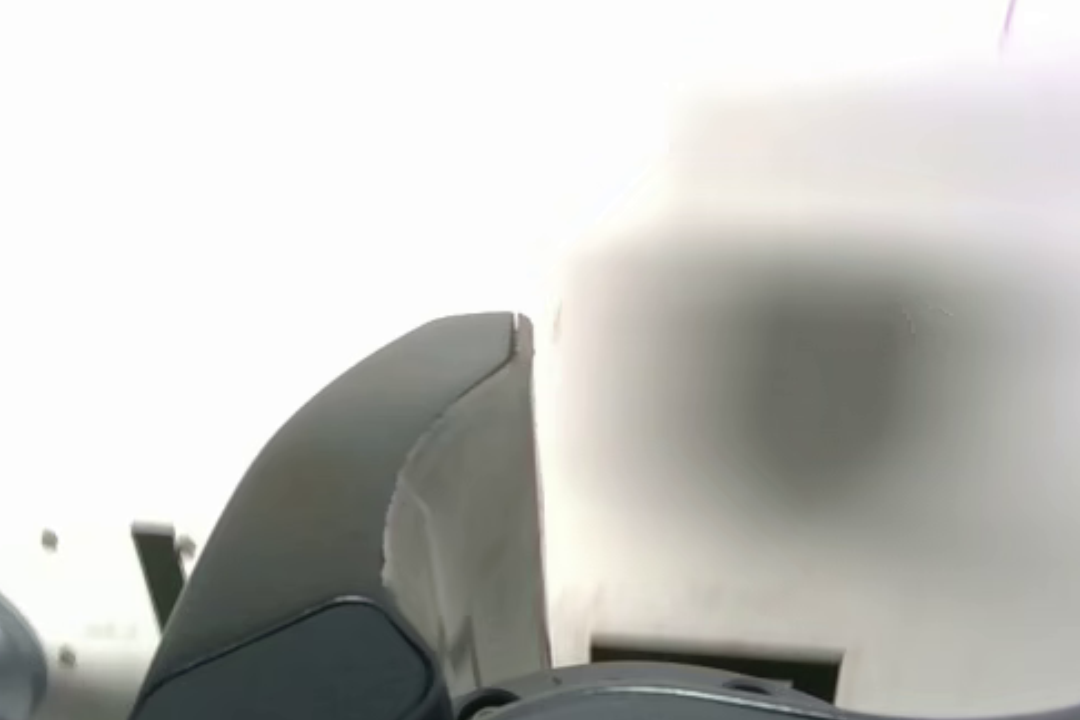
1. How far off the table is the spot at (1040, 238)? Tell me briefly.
Its height is 0 millimetres.
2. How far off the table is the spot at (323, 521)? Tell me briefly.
It's 208 millimetres up.
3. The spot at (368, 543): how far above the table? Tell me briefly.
Its height is 211 millimetres.
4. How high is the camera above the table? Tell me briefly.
It's 273 millimetres up.
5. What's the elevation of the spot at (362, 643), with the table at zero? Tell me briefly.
It's 221 millimetres up.
